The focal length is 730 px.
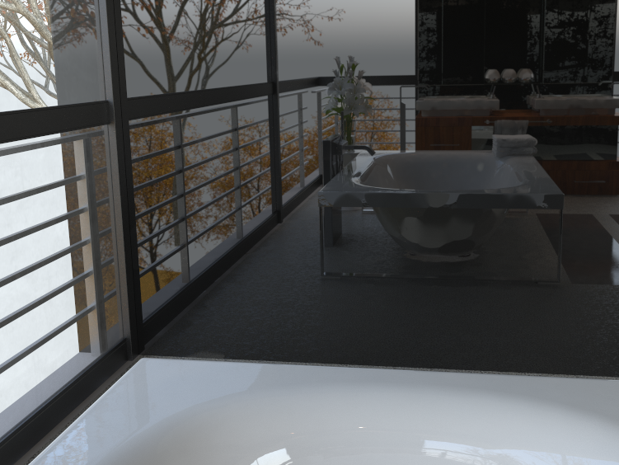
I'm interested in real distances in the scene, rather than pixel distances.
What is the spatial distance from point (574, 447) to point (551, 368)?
1.49m

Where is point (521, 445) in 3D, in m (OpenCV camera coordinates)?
(0.42, 0.43, 1.47)

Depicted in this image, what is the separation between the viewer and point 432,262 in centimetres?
283

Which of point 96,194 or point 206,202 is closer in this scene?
point 206,202

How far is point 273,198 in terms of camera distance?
2.90 metres

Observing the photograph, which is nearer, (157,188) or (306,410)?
(306,410)

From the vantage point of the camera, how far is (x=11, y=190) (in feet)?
12.5

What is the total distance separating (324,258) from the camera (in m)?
2.92

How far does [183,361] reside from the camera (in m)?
1.80

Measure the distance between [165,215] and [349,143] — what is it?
82cm

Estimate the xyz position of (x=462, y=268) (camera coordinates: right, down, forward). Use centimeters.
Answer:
(59, 14, 282)

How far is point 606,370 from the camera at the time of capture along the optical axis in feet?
9.18

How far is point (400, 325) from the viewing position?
2919 millimetres

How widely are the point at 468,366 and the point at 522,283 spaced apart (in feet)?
1.32

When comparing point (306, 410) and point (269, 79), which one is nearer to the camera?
point (306, 410)

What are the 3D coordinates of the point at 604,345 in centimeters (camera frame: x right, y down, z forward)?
(113, 43, 278)

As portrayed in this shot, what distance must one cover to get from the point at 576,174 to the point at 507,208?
0.91 feet

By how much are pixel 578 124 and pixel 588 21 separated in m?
0.36

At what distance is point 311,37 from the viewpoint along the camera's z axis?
273 cm

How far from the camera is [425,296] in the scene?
2.87 m

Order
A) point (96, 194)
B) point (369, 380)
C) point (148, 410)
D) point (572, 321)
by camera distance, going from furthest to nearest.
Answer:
1. point (96, 194)
2. point (572, 321)
3. point (369, 380)
4. point (148, 410)

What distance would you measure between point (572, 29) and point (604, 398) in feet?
4.95

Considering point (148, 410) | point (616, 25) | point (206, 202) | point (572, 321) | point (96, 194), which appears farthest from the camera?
point (96, 194)
